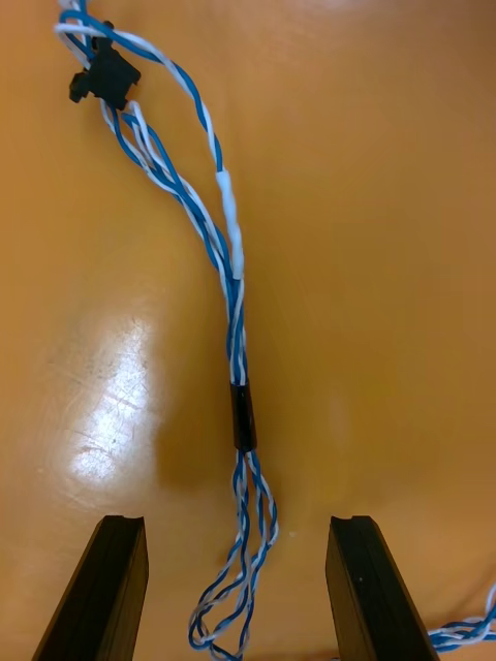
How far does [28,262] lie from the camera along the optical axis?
10.0 centimetres

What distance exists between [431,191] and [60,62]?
85 millimetres

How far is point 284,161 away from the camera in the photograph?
0.09 meters

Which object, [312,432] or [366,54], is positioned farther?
[312,432]

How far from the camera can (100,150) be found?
91 millimetres

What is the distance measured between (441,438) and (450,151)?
0.07 m

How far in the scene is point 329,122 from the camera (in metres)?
0.09

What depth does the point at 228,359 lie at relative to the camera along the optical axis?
0.334 ft

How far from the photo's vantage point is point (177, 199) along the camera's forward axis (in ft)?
0.30

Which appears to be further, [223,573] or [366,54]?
[223,573]

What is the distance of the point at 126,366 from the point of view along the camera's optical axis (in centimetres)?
10.7

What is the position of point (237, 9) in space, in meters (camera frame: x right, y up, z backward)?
(0.000, 0.064, -0.081)

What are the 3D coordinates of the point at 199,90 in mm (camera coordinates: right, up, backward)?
(-8, 51, -86)

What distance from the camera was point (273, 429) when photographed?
10.9 cm

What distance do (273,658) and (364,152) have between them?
157 mm

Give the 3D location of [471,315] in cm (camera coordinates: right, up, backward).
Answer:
(5.5, 0.3, -9.6)

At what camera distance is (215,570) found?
0.13 m

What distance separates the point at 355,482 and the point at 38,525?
98 millimetres

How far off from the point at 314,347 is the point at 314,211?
1.28 inches

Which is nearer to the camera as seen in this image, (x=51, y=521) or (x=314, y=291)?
(x=314, y=291)

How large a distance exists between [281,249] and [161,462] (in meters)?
0.07
